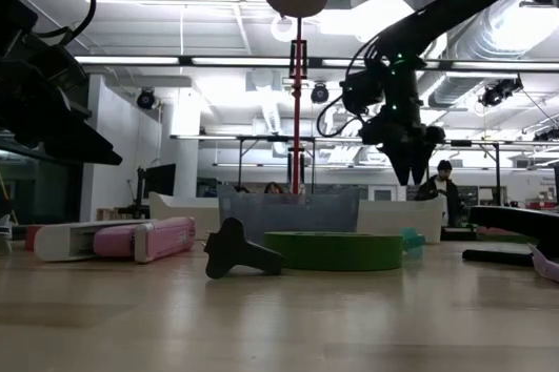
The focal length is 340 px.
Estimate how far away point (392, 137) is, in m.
0.53
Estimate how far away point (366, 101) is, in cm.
63.2
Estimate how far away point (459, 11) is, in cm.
54.1
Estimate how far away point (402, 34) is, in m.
0.58
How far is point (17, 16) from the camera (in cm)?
37.8
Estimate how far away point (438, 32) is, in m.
0.58
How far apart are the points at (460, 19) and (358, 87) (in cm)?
19.2
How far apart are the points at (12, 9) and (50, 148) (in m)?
0.16
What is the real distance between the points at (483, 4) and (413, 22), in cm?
10.6
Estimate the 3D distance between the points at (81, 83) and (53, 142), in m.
0.12
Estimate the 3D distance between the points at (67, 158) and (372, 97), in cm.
48.2
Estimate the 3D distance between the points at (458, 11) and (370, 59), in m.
0.15
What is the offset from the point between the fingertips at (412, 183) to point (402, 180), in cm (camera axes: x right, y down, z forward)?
-2.2, -0.5, -1.7
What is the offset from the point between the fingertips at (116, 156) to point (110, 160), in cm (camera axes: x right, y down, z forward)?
-1.9, 0.3, 2.1
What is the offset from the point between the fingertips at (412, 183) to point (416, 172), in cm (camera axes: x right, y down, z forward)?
1.3, -1.9, 1.7
